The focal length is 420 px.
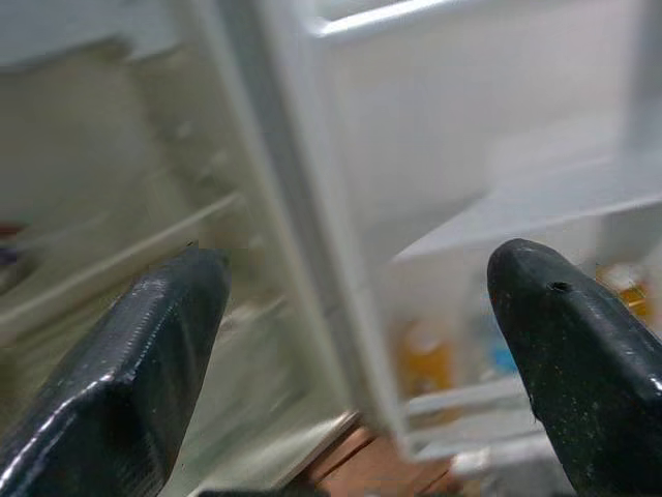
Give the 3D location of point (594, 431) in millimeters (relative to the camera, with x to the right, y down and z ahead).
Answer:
(41, 29, 65)

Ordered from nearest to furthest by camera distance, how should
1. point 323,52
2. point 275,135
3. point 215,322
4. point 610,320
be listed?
point 610,320 → point 215,322 → point 323,52 → point 275,135

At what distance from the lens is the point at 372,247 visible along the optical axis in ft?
1.357

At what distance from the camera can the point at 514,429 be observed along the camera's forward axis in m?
0.537

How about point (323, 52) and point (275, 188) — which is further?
point (275, 188)

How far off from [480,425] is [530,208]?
29.6cm

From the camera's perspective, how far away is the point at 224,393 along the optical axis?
0.606 metres

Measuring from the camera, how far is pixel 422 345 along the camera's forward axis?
508 millimetres

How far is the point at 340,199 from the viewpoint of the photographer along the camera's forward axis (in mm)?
355

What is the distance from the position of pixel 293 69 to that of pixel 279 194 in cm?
16.0

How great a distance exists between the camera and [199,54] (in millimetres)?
417

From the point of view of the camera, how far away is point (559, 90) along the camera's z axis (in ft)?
1.253

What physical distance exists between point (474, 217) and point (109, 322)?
399 mm

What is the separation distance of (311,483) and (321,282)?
14.83 inches

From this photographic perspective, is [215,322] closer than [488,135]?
Yes

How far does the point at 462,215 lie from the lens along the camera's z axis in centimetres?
42.4

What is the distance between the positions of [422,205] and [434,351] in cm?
19.1

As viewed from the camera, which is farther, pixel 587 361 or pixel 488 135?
pixel 488 135

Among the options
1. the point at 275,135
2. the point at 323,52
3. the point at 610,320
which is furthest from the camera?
the point at 275,135

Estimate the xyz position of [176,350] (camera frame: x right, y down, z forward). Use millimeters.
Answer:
(-26, 18, 70)

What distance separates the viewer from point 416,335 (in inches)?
20.06

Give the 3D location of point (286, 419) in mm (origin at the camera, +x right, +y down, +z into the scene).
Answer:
(-77, 284, 682)

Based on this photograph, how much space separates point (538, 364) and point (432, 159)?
0.355 metres
